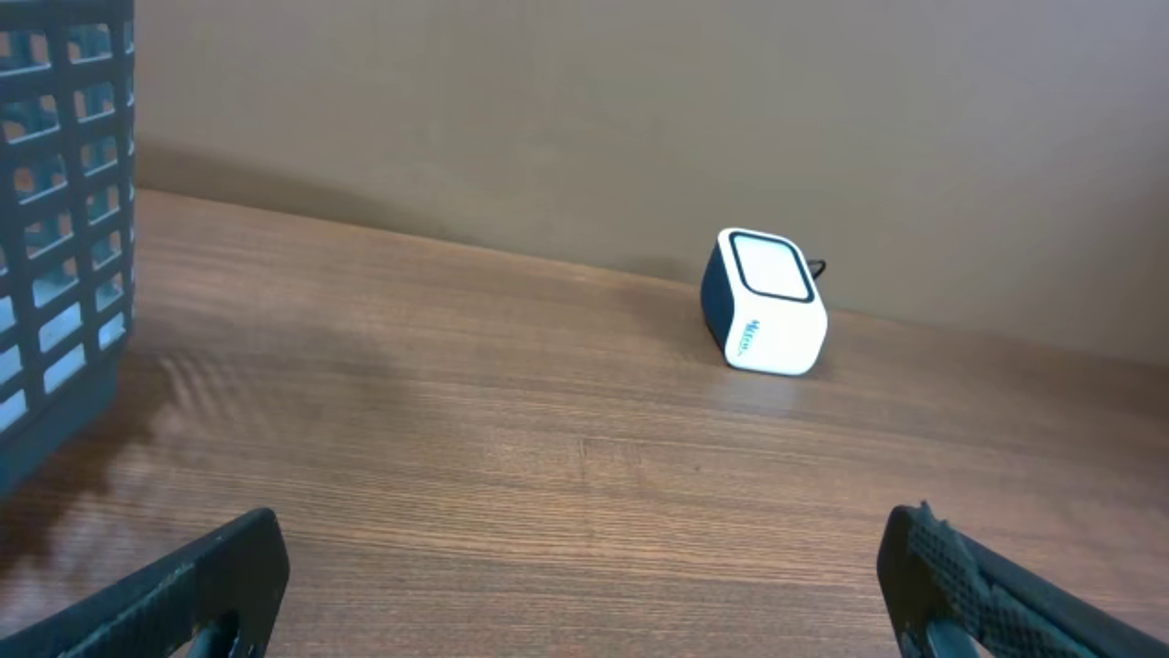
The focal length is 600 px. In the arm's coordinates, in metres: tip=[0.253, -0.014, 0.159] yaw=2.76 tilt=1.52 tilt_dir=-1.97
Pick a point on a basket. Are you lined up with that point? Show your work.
Basket: pixel (66, 37)
Where the gripper would land if lowered straight down: below the picture
Error right in the picture ≈ -0.203 m
Error up in the picture ≈ 0.177 m
Picture right, in the arm's axes = (cos(yaw), sin(yaw)) = (cos(2.76), sin(2.76)) = (-0.928, 0.372)
Picture up, in the arm's axes = (-sin(yaw), cos(yaw)) = (-0.372, -0.928)
Move = error right × picture right + error up × picture up = -0.203 × (-0.928, 0.372) + 0.177 × (-0.372, -0.928) = (0.123, -0.240) m
Goal = tip + move = (0.253, -0.014) + (0.123, -0.240) = (0.376, -0.254) m
Length of the move = √(0.123² + (-0.240)²) = 0.270 m
Lined up (within 0.02 m)? 0.270 ≥ 0.02, so no
